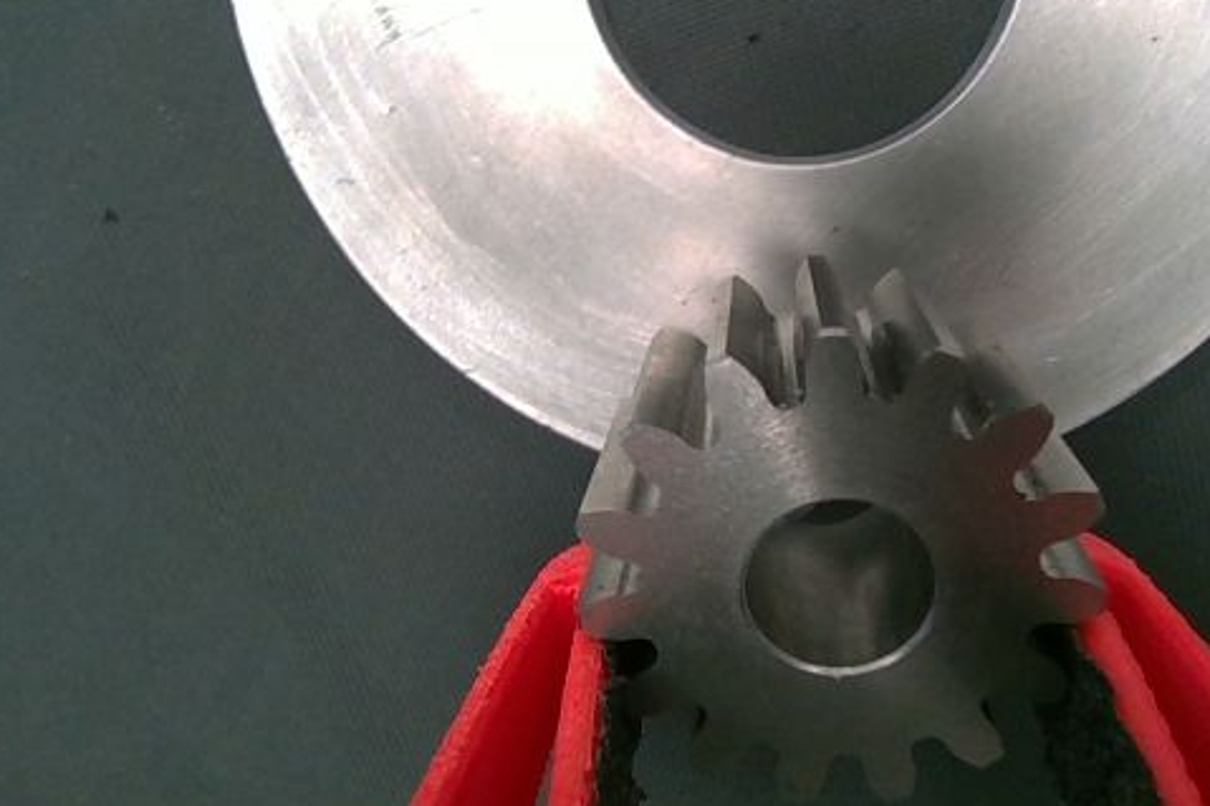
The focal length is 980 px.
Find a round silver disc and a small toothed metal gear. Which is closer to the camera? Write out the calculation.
Round silver disc: at (1173, 92), depth ≈ 11.6 cm
Small toothed metal gear: at (880, 463), depth ≈ 7.3 cm
Depths: 7.3 < 11.6
Closer: small toothed metal gear
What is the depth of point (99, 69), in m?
0.130
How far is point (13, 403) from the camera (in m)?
0.144
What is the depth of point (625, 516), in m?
0.074
